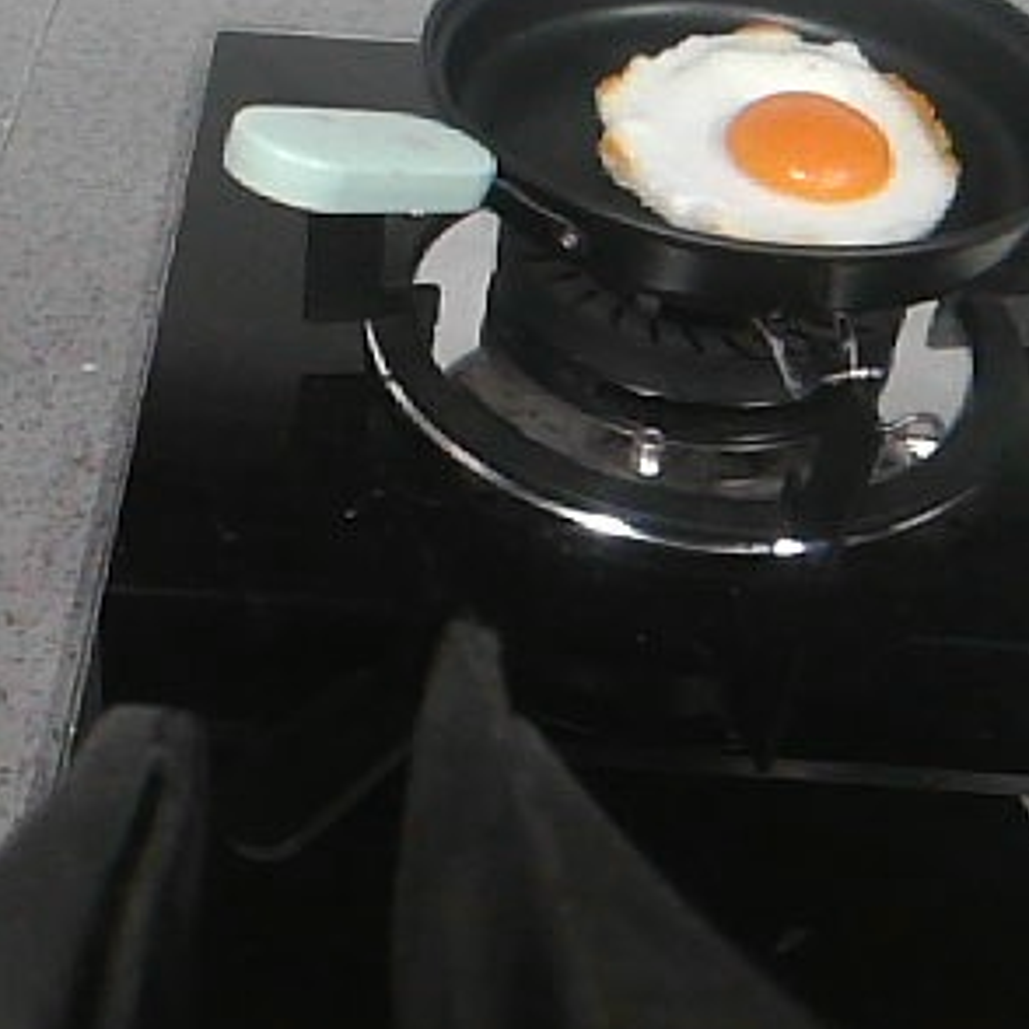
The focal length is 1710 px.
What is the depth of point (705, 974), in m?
0.08
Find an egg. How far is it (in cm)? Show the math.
Position in the image: (754, 131)
Opposite edges: (603, 134), (946, 134)
Span in pixels = 946 - 603 = 343 px
Real span ≈ 8.7 cm
Depth = focal length * real span / span in pixels = 1710 * 8.7 / 343 = 43.4 cm
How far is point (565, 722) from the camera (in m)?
0.37
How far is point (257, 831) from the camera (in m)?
0.35
